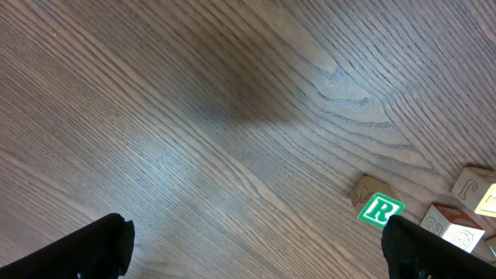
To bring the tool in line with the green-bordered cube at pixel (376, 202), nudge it right.
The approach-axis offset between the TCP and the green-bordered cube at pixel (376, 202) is 0.098 m.
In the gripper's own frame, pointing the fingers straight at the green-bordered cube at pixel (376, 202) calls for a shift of 0.109 m to the right and 0.070 m down.
